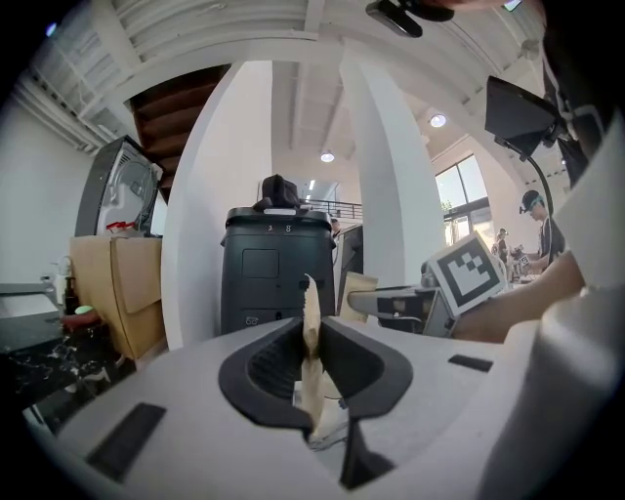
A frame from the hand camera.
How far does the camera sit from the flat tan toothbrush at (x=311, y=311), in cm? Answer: ~10.4cm.
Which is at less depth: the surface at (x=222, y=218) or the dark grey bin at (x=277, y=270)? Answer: The dark grey bin at (x=277, y=270).
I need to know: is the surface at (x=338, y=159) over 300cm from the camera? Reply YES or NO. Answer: YES.
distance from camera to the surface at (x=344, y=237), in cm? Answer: ~104.5cm.
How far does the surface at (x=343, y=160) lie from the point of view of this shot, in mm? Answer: ~5888mm.
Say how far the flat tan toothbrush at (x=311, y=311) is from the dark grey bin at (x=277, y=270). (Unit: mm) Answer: ~519mm.
